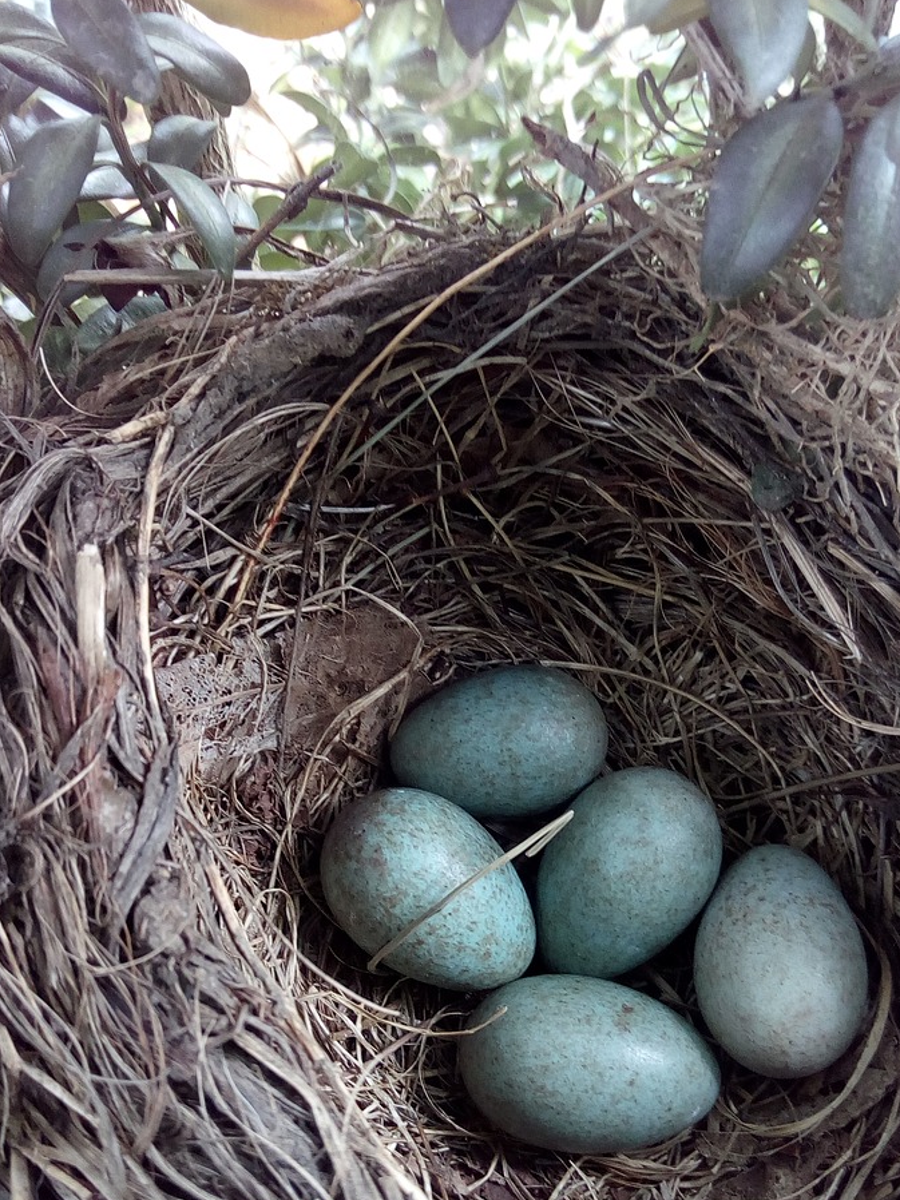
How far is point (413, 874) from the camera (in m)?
0.161
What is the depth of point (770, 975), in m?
0.160
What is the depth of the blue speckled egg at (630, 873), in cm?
16.9
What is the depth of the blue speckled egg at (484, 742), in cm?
17.5
